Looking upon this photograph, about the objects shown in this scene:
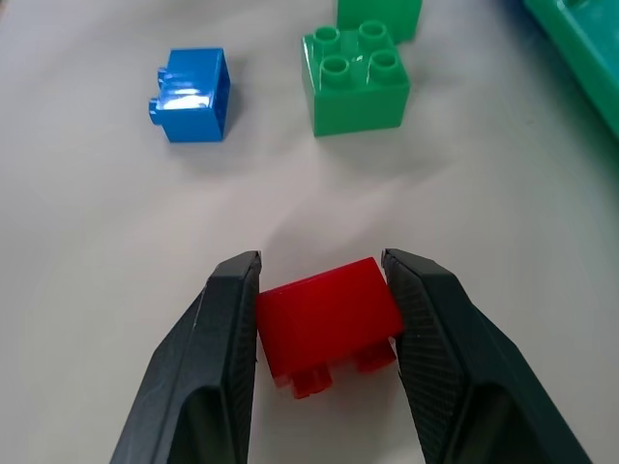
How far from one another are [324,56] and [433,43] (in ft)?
0.193

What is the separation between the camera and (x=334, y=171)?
129mm

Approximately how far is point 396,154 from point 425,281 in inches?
2.77

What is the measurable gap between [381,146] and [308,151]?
2.6 cm

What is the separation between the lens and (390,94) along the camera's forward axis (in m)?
0.124

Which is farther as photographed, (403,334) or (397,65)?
(397,65)

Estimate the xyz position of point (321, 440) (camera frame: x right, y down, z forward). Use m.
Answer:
(0.004, 0.048, 0.088)

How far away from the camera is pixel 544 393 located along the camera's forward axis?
59mm

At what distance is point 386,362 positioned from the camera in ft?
0.278

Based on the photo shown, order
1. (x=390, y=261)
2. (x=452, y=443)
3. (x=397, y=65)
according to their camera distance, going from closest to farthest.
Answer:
(x=452, y=443) → (x=390, y=261) → (x=397, y=65)

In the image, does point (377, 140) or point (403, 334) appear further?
point (377, 140)

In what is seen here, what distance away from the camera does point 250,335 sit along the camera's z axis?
0.082 m

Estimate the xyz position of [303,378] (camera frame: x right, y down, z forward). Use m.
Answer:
(0.000, 0.032, 0.082)

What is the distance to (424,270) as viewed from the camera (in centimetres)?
7.7

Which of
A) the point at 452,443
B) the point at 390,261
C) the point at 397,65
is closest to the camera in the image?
the point at 452,443

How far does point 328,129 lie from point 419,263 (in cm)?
6.8

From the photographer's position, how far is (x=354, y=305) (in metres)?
0.086

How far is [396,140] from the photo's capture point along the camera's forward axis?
13.5cm

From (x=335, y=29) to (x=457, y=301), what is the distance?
0.332 ft

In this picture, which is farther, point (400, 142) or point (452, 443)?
point (400, 142)

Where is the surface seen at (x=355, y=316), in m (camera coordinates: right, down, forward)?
(0.011, 0.019, 0.085)

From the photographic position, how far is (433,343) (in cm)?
6.7
